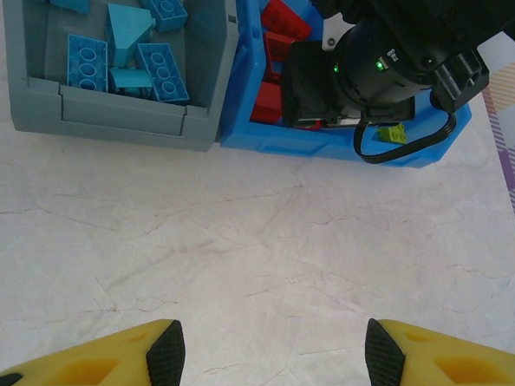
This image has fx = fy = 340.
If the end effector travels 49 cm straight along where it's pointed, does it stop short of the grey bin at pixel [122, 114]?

no

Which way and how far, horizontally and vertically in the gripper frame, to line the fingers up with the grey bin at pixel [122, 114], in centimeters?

It's 11.9 cm left and 2.2 cm up in the gripper's frame.

